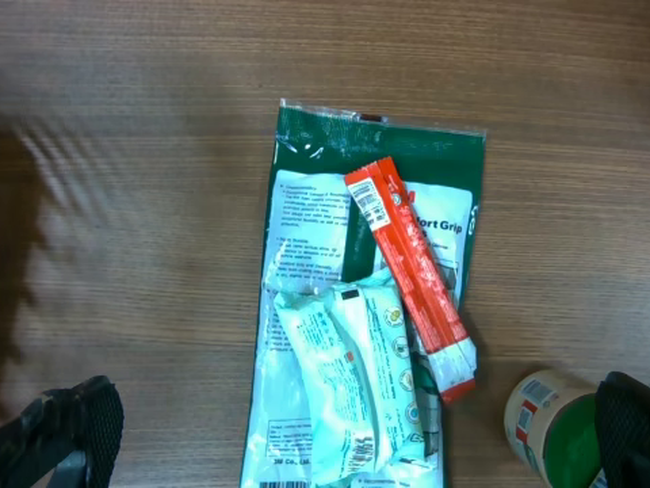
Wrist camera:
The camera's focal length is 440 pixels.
the point at (378, 404) observed depth:
25 centimetres
the point at (469, 199) observed depth:
28 centimetres
the point at (182, 72) observed depth:
31 centimetres
the point at (27, 357) observed depth:
30 centimetres
the point at (159, 300) observed depth:
30 centimetres
the point at (161, 31) observed depth:
31 centimetres
the point at (18, 218) depth value:
31 centimetres
